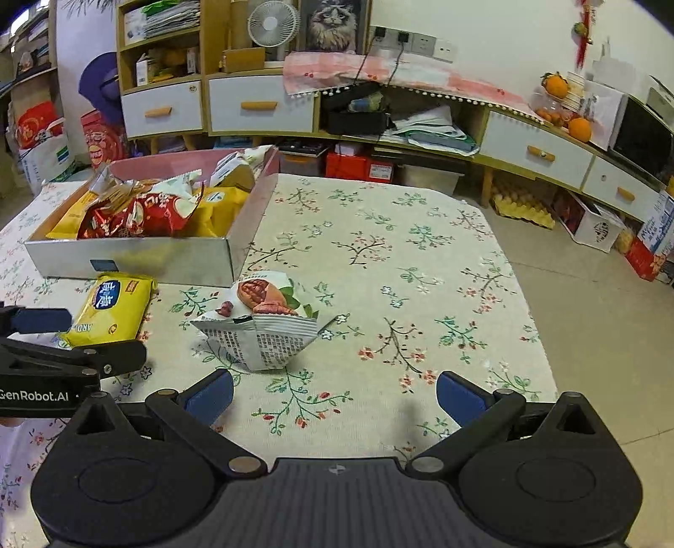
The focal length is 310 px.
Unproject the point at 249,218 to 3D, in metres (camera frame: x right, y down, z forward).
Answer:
(-0.076, -0.067, 0.253)

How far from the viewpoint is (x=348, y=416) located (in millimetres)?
170

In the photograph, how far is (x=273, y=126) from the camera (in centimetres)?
89.4

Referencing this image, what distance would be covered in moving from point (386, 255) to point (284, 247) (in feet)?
0.301

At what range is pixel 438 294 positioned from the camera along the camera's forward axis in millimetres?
247

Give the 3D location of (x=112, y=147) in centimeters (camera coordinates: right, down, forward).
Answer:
(-98.5, -65.7, 98.1)

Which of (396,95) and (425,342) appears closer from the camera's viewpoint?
(425,342)

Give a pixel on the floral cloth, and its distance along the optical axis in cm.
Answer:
[378,253], 27.9 cm

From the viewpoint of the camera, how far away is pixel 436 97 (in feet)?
2.746

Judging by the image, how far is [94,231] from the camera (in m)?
0.200

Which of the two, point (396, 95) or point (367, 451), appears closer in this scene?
point (367, 451)

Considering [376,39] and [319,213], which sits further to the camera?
[376,39]

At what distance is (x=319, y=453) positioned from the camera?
15.2 cm

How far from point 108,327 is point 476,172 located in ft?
3.967

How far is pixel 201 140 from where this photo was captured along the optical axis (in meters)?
0.984

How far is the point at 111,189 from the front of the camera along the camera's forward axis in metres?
0.231

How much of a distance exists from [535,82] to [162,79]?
1436 millimetres

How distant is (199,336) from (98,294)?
9.0cm

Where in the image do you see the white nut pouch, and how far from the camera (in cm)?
(261, 329), 15.8 cm
